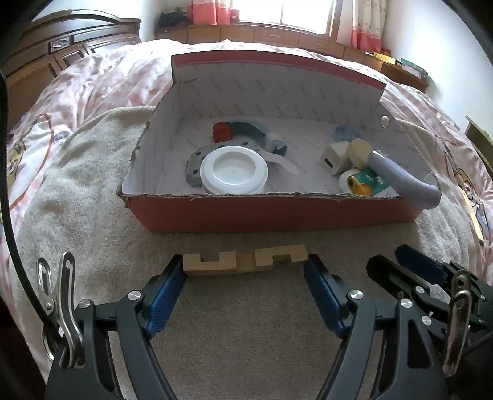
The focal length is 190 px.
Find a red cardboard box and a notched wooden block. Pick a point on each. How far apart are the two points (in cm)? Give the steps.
Red cardboard box: pixel (277, 212), depth ~ 11.2 cm
Notched wooden block: pixel (243, 262), depth ~ 11.0 cm
Difference in the image plane ~ 3.6 cm
Depth difference = 11.2 - 11.0 = 0.2 cm
Distance = sqrt(difference in the image plane**2 + depth difference**2) = sqrt(3.6**2 + 0.2**2) = 3.6 cm
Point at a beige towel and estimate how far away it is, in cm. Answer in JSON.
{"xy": [92, 184], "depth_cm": 15.4}
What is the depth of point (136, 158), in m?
0.113
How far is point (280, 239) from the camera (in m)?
0.138
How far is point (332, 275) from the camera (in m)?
0.089
